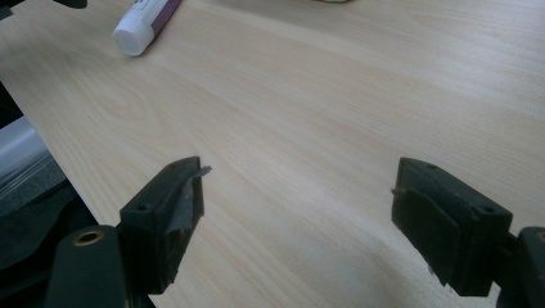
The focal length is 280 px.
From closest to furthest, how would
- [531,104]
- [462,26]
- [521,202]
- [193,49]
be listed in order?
[521,202] → [531,104] → [462,26] → [193,49]

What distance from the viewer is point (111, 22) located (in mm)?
317

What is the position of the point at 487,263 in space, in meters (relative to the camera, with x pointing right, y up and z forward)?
(0.051, -0.026, 0.065)

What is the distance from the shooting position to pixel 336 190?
0.15 meters

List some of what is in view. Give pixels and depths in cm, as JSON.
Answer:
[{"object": "cap", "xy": [133, 35], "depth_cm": 24.1}]

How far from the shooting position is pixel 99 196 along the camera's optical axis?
0.17m

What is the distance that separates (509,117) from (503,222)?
12.2 centimetres

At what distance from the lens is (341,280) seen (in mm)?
121

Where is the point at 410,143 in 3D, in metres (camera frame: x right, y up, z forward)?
(0.076, 0.006, 0.153)

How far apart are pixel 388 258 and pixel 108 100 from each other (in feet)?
0.77

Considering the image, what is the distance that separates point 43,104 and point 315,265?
26.9 cm

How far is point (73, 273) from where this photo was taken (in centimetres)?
5.2

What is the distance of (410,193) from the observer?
8.5 centimetres

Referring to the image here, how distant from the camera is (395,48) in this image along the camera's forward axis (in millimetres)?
200

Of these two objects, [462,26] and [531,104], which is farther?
[462,26]

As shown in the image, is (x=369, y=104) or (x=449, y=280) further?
(x=369, y=104)

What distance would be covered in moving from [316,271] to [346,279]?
13 millimetres

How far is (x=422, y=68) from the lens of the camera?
7.22 inches
